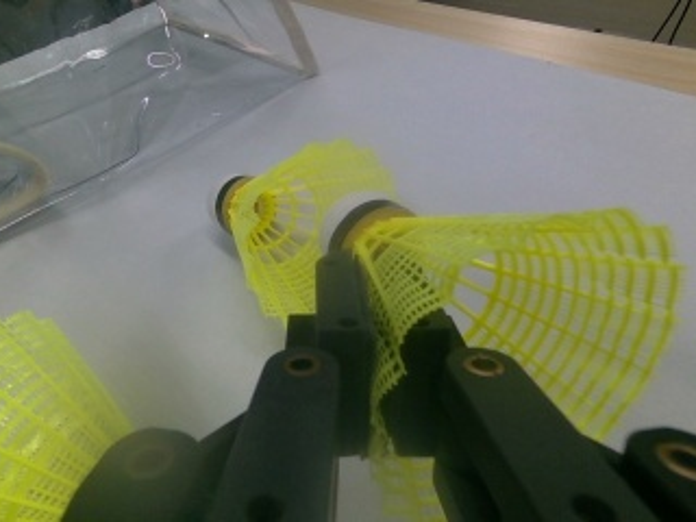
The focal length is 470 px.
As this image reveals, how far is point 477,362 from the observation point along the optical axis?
0.236ft

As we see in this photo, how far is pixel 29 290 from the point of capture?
0.199 meters

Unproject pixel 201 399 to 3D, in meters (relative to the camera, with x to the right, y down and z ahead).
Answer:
(-0.049, 0.046, 0.156)

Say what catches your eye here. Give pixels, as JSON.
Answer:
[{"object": "yellow shuttlecock", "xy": [514, 270]}]

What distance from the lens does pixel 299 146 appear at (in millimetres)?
257

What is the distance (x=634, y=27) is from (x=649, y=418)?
137.1 cm

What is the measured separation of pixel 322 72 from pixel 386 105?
0.218 ft

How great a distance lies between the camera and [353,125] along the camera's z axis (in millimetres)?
267

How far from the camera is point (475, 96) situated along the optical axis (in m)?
0.272

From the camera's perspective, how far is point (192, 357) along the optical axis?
16.8 centimetres

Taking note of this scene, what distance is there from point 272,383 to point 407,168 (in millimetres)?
184

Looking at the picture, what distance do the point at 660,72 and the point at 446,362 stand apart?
0.328 metres

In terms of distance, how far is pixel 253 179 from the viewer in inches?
7.44

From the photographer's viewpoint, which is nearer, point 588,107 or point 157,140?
point 588,107

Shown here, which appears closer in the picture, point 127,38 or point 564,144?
point 564,144

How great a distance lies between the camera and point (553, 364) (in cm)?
12.1

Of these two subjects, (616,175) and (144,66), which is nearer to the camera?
(616,175)

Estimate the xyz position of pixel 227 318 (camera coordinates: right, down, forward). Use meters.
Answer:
(-0.046, 0.022, 0.179)
